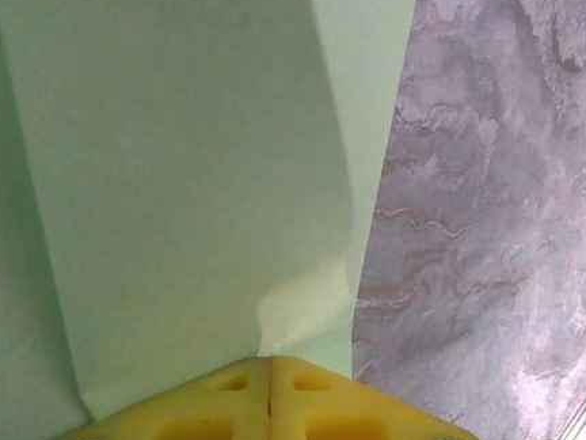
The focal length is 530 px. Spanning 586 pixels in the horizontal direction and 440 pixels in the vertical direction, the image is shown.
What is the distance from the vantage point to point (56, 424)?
6.6 cm

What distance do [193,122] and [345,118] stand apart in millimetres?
31

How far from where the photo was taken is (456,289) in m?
0.154

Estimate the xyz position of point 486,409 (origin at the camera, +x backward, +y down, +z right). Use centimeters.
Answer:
(-22.3, 7.6, 7.7)

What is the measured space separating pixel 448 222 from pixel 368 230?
0.037 meters

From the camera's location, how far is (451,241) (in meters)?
0.140

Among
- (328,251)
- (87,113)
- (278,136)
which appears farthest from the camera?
(328,251)

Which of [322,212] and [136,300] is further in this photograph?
[322,212]

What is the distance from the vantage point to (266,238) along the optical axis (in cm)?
8.4

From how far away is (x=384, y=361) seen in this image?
0.437ft

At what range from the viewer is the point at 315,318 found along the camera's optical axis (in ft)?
0.336

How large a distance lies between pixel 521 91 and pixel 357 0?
0.263 ft

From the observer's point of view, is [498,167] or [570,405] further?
[570,405]

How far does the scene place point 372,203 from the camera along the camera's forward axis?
0.104 m

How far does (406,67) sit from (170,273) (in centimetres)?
5.8

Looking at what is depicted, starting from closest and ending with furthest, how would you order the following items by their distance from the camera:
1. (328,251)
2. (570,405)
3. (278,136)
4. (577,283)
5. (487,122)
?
(278,136)
(328,251)
(487,122)
(577,283)
(570,405)

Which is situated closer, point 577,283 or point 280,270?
point 280,270

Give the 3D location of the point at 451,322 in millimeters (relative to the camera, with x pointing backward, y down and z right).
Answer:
(-160, 30, 46)

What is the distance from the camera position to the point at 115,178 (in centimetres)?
6.0

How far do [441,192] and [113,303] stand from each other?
0.277ft

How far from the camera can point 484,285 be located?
0.172m

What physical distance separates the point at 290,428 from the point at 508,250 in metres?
0.132

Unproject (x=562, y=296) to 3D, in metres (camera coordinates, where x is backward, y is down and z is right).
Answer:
(-0.266, 0.036, 0.129)
